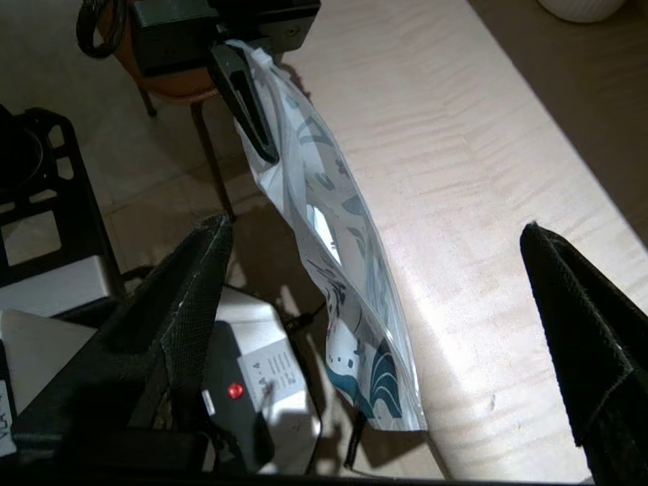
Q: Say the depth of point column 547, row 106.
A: 36.7 centimetres.
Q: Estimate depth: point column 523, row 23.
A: 39.5 centimetres.
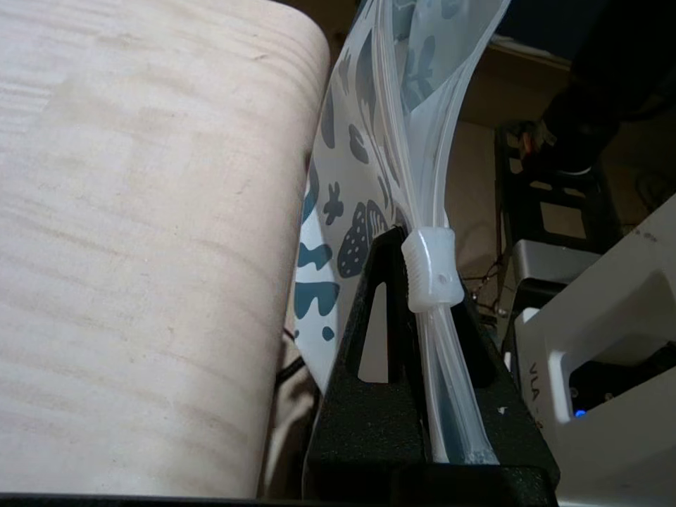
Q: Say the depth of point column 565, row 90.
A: 51.8 centimetres.
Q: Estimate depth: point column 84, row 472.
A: 15.1 centimetres.
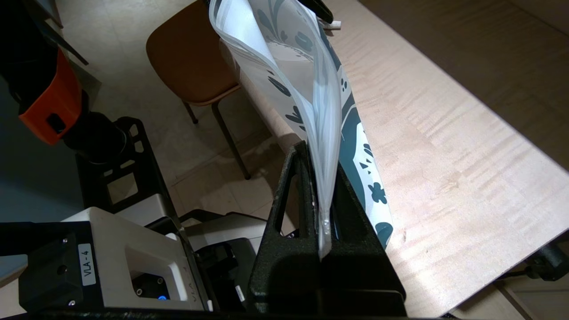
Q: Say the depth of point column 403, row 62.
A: 37.0 centimetres.
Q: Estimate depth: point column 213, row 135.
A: 135.0 centimetres.
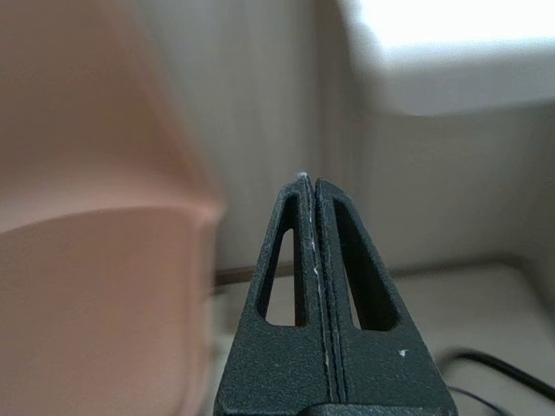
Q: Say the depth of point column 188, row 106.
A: 73.1 centimetres.
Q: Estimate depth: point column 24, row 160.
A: 56.6 centimetres.
